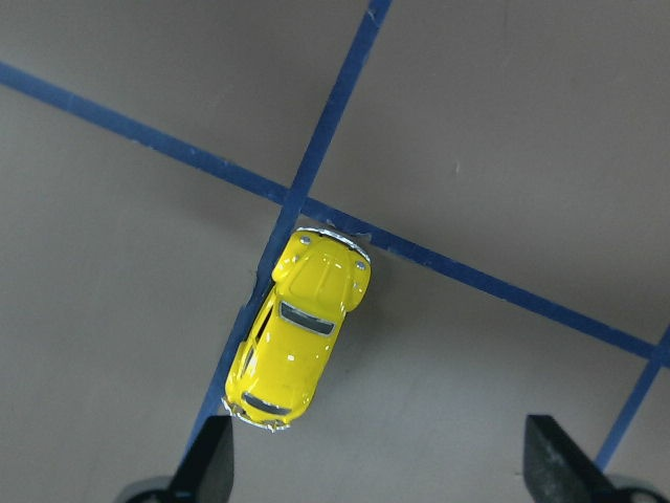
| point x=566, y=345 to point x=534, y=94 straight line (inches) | 5.2 |
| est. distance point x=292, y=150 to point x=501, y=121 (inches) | 4.1 |
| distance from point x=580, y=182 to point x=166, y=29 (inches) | 8.4 |
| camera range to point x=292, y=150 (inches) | 9.2 |
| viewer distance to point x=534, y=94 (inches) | 9.3 |
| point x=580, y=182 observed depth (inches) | 9.7 |
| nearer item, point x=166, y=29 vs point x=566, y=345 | point x=166, y=29 |
